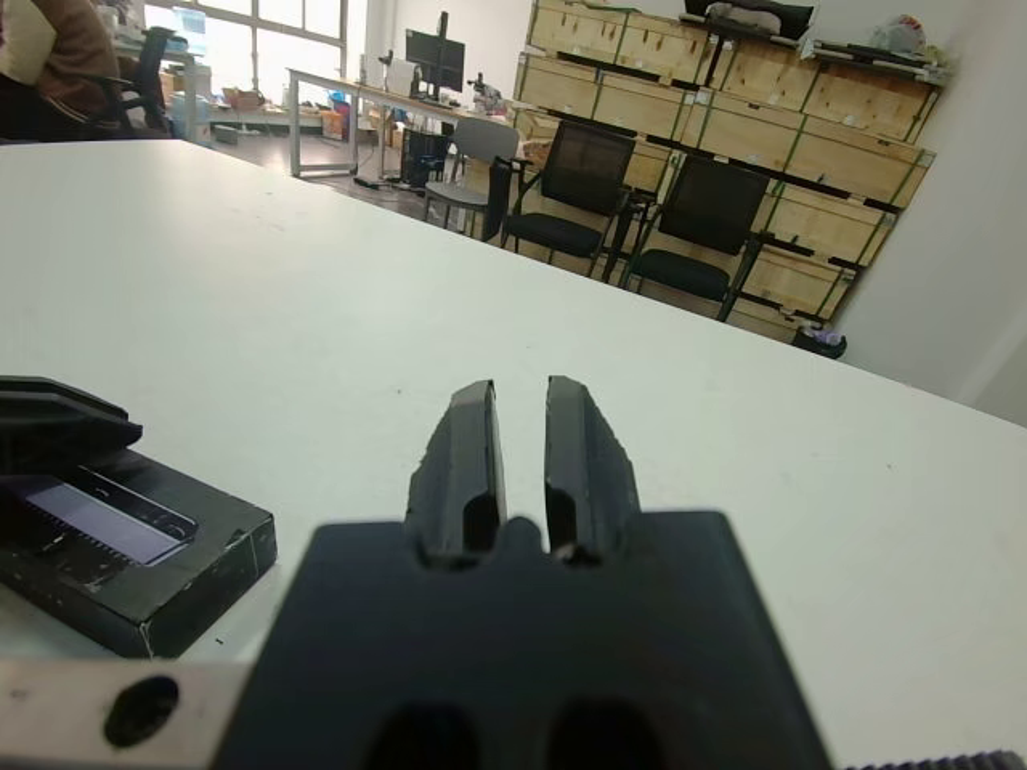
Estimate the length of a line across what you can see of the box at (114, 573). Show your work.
True size ≈ 6.4 cm
Opposite edges: (87, 635), (163, 466)
Size in the image = sqrt((163 - 87)^2 + (635 - 466)^2) = 185 px
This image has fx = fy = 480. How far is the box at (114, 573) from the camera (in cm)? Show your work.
Distance from the camera = focal length * true size / size in the image = 480 * 6.4 / 185 = 16.6 cm
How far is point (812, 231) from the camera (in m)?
2.512
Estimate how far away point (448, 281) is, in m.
0.503
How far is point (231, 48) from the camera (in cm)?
365.5
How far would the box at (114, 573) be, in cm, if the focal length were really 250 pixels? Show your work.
Distance from the camera = focal length * true size / size in the image = 250 * 6.4 / 185 = 8.6 cm
